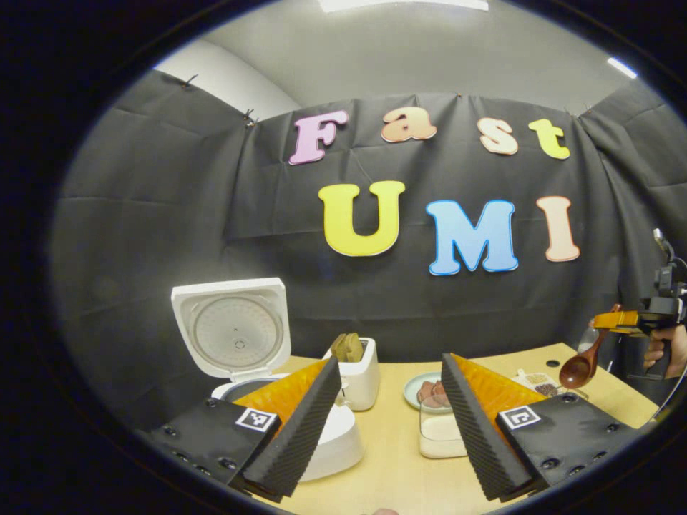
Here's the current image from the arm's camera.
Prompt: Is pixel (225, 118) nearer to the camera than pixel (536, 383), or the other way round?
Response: pixel (536, 383)

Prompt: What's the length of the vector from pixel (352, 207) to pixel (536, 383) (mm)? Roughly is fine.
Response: ~1037 millimeters

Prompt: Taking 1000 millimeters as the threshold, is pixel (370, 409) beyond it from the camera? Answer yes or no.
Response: no

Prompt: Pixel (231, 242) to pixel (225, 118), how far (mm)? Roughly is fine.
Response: ~884 millimeters

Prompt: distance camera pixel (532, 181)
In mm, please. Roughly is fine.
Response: ~690 millimeters

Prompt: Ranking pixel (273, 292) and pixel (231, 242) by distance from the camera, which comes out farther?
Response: pixel (231, 242)

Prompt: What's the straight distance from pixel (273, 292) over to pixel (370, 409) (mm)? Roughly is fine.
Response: ~486 millimeters

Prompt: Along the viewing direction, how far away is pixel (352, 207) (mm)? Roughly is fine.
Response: ~976 millimeters

